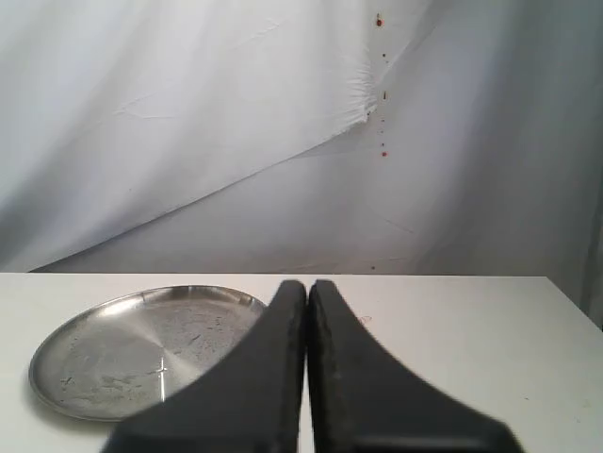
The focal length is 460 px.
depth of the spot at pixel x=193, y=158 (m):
0.823
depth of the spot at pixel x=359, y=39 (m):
0.751
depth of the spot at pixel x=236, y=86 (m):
0.776
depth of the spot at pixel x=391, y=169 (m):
0.843
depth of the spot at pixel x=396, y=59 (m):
0.768
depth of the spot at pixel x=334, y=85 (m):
0.779
